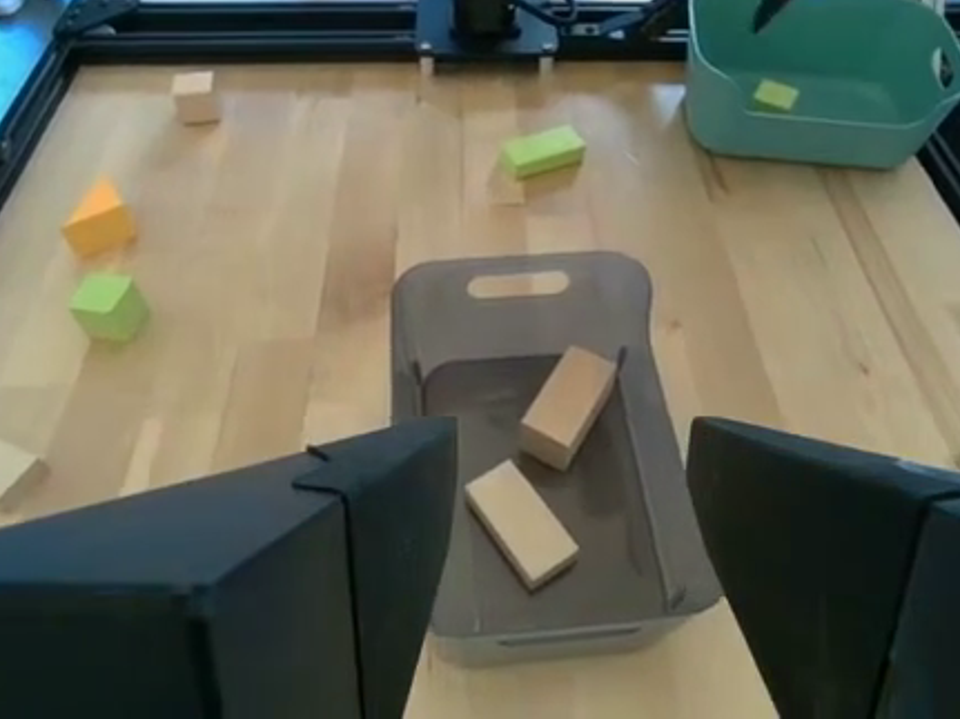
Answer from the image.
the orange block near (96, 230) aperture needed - 4.3 cm.
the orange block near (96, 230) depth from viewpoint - 49.6 cm.
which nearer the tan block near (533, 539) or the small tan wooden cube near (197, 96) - The tan block.
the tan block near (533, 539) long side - 6.2 cm.
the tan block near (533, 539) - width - 3.3 cm.
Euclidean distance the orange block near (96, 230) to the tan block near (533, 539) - 37.0 cm.
